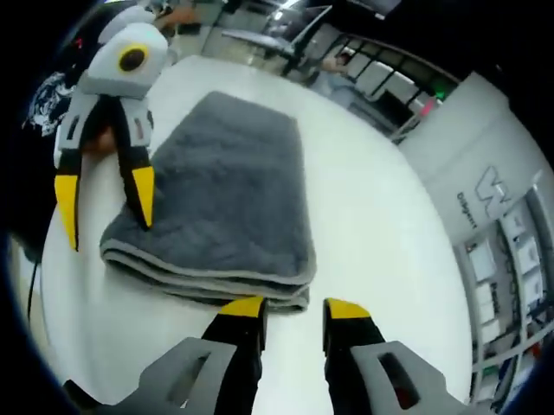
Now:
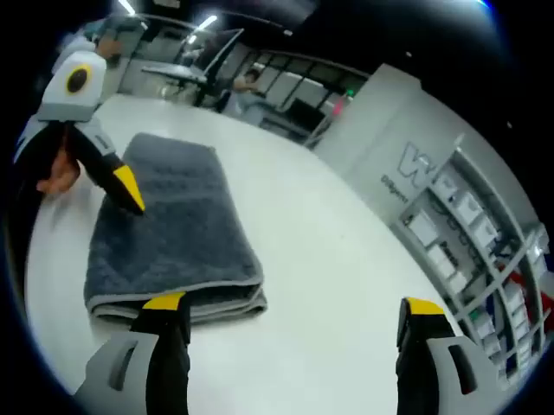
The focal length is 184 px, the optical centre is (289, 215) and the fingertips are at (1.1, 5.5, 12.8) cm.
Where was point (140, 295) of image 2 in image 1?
[161, 260]
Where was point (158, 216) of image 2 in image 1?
[215, 177]
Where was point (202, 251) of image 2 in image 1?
[253, 227]
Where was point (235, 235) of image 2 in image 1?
[296, 215]
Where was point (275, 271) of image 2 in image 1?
[328, 265]
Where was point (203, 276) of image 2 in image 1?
[246, 257]
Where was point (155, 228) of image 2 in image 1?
[206, 189]
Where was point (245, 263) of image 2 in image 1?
[298, 253]
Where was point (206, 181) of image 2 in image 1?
[279, 151]
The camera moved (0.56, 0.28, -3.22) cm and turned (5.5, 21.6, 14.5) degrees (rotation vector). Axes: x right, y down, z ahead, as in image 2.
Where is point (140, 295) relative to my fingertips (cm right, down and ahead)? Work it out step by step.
Match in image 1: (161, 260)
Lens distortion: too large to triangulate
Depth ≈ 8.9 cm
Right of the camera ≈ -10.5 cm
Down from the camera ≈ 5.7 cm
From the fingertips = (right, down, depth) − fingertips = (-10.5, 5.7, 8.9) − (1.1, 5.5, 12.8) = (-11.6, 0.2, -3.9) cm
Between the fingers? no
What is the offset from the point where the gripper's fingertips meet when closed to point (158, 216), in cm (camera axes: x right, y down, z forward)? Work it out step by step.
Match in image 1: (215, 177)
Lens distortion: too large to triangulate
Depth ≈ 15.8 cm
Right of the camera ≈ -13.7 cm
Down from the camera ≈ 0.1 cm
From the fingertips = (right, down, depth) − fingertips = (-13.7, 0.1, 15.8) − (1.1, 5.5, 12.8) = (-14.8, -5.4, 3.0) cm
Between the fingers? no
